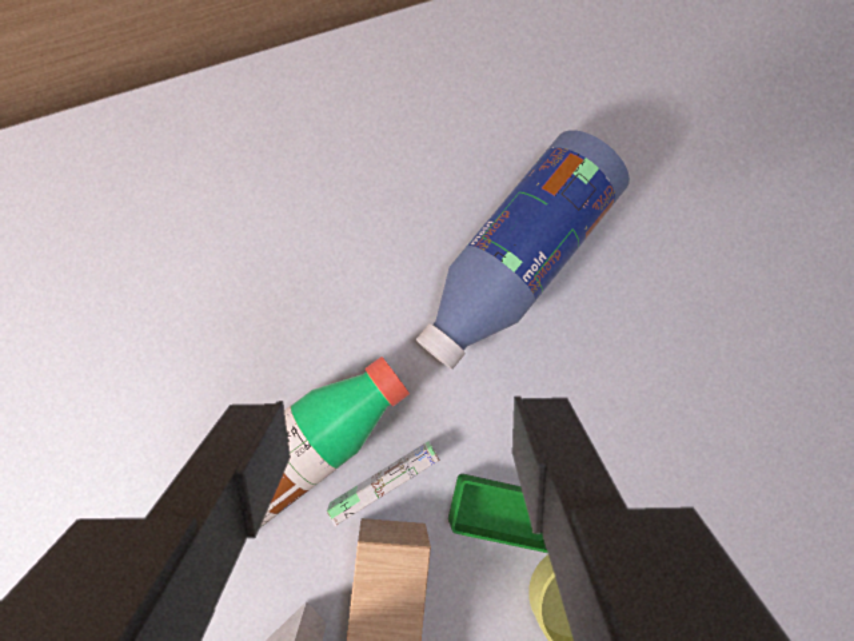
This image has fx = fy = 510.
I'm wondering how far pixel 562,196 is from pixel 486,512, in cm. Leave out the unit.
21
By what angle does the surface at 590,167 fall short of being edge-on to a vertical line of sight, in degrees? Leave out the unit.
88
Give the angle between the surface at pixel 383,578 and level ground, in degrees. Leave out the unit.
0
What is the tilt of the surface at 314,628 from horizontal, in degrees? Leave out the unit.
90
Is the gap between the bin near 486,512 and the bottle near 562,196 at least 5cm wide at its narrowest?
yes
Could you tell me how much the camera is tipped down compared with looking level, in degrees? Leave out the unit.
84
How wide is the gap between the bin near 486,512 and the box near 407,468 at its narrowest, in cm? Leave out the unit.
2
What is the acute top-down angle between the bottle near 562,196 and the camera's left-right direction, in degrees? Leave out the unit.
50
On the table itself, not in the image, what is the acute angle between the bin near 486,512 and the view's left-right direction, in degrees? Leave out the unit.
13
